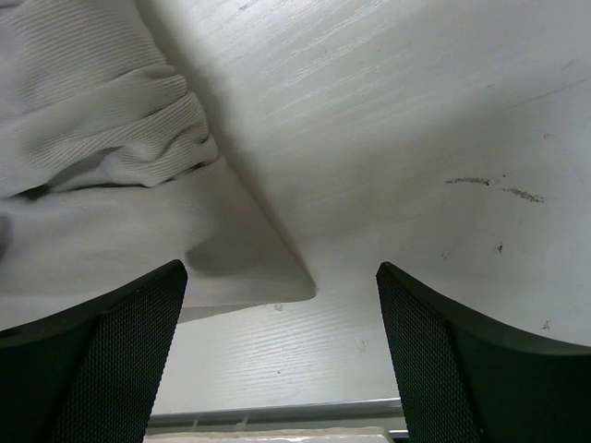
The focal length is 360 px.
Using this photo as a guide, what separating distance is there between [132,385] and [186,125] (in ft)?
0.29

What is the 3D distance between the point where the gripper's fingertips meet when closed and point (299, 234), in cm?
2.4

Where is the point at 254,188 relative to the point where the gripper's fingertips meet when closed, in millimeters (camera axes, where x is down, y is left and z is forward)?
(-33, 12, 8)

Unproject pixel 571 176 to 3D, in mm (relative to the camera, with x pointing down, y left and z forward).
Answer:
(-18, -98, 127)

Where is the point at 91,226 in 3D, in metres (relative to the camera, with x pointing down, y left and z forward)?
(0.000, 0.090, 0.159)

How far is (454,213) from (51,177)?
0.16 metres

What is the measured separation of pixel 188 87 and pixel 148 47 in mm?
20

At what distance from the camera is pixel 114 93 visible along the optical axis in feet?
0.38

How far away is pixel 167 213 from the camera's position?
14.9cm

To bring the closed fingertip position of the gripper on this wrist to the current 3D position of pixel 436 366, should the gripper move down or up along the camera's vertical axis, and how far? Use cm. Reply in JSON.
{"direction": "down", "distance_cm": 1.8}

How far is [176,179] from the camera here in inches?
5.55

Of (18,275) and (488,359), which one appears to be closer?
(488,359)

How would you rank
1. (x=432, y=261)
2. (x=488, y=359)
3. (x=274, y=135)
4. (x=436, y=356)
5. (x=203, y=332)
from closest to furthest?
(x=488, y=359), (x=436, y=356), (x=274, y=135), (x=432, y=261), (x=203, y=332)

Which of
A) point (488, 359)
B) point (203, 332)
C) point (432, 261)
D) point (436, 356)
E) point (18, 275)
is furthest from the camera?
point (203, 332)

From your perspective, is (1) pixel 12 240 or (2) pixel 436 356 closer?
(2) pixel 436 356

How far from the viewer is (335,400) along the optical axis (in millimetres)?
253

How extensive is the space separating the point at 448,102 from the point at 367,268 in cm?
8.2

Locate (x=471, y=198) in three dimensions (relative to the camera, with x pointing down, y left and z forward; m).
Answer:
(-0.011, -0.068, 0.140)

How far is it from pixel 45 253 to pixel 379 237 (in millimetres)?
158

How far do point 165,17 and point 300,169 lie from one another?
0.234ft

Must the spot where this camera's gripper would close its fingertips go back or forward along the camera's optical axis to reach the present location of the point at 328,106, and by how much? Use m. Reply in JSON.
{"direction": "back", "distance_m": 0.020}

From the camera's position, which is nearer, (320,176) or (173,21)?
(173,21)

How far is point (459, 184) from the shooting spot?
13.7 centimetres

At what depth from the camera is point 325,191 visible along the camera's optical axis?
15.1 centimetres

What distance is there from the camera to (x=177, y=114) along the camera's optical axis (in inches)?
4.97

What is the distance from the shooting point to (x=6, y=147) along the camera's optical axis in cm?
12.3

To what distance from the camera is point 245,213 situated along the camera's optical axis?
0.16m
